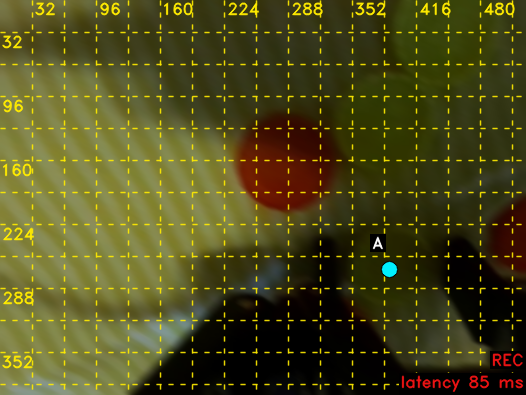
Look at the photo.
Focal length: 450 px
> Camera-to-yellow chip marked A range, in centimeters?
about 16.2 cm
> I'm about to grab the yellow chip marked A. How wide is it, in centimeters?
about 3.1 cm
